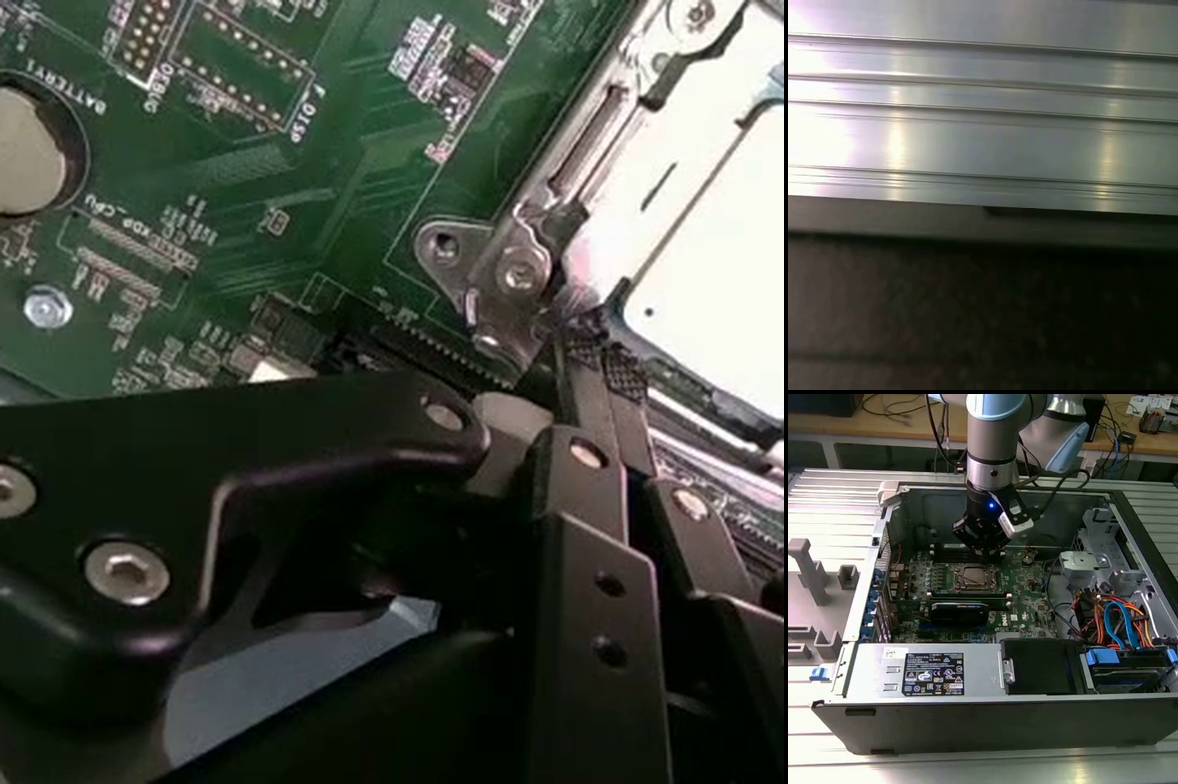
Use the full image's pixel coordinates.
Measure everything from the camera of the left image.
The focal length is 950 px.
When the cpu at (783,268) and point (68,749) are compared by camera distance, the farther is the cpu at (783,268).
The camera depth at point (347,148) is 15 cm.
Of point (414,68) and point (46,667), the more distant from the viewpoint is point (414,68).
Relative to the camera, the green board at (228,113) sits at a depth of 15 cm.
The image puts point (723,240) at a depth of 15 cm.
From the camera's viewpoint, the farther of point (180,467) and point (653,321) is point (653,321).
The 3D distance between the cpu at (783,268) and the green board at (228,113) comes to 9 cm.
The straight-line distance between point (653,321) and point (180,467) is 9 cm.
